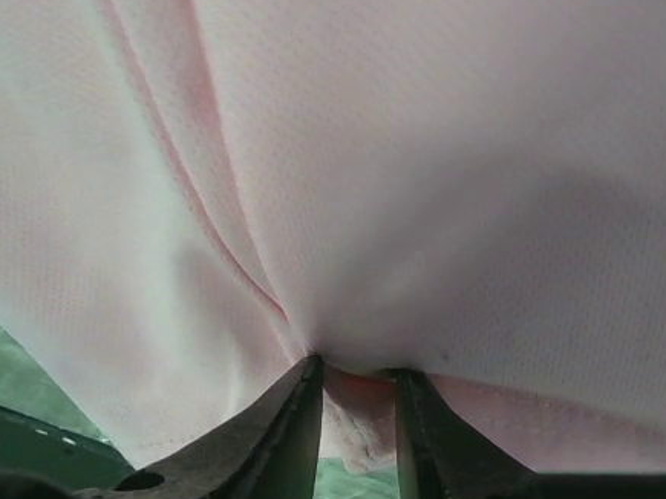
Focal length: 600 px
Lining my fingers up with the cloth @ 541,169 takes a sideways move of 4cm right.
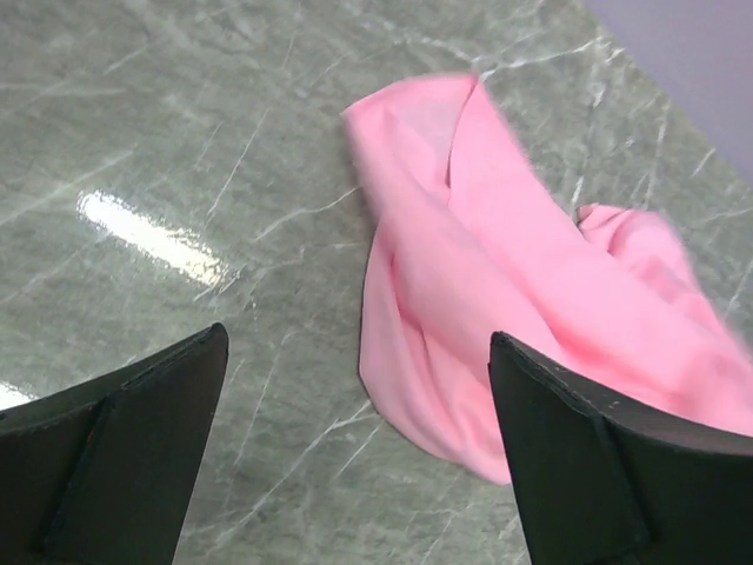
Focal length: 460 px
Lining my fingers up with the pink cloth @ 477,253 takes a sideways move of 8cm right.
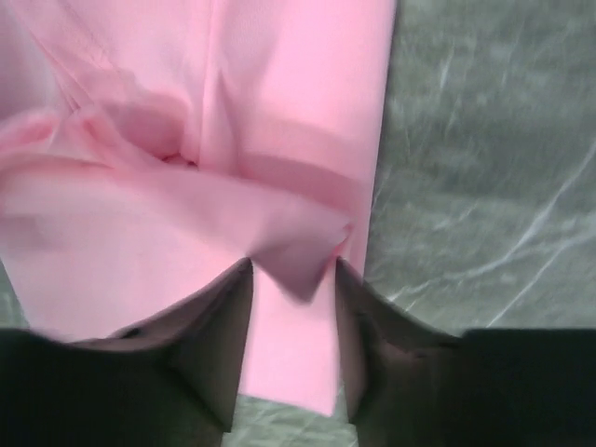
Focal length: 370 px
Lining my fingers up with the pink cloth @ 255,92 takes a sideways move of 2cm left.
